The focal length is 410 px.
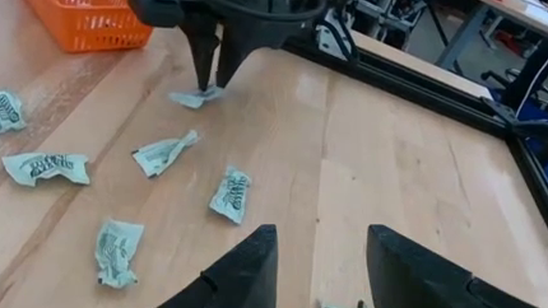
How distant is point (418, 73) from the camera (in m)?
0.660

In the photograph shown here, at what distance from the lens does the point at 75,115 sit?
36.1 cm

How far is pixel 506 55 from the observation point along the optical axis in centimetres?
377.1

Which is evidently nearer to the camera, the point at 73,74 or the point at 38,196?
the point at 38,196

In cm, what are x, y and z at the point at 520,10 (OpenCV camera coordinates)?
(119.6, -69.5, 198.6)

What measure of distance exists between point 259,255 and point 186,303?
2.3 cm

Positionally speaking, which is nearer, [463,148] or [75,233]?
[75,233]

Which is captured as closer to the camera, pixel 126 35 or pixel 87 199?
pixel 87 199

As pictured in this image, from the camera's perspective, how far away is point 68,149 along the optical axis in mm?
331

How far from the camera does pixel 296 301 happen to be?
0.983ft

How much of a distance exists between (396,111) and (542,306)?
29.7 centimetres

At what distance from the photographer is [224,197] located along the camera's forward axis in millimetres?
343

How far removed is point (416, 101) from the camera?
614 millimetres

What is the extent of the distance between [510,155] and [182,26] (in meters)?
0.499

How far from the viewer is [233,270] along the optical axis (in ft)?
0.248

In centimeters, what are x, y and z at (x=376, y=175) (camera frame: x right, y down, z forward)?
(11.3, 2.3, 45.0)

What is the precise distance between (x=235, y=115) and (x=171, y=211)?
0.154 meters
